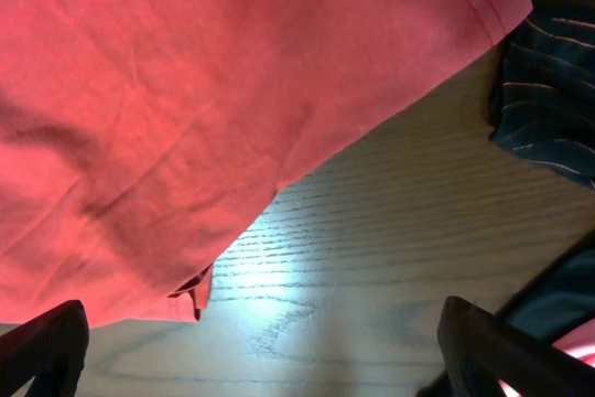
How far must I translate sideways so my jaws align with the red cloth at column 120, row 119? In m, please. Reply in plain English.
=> Lining my fingers up with the red cloth at column 120, row 119 takes a sideways move of 0.083 metres to the left.
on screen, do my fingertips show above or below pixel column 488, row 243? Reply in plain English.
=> The fingertips appear below pixel column 488, row 243 in the image.
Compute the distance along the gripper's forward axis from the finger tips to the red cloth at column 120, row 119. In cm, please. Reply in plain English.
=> The remaining forward travel before the fingers are even with the red cloth at column 120, row 119 is 13.9 centimetres.
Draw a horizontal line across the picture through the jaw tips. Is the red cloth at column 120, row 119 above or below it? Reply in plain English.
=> In the picture, the red cloth at column 120, row 119 is above the jaw tips.
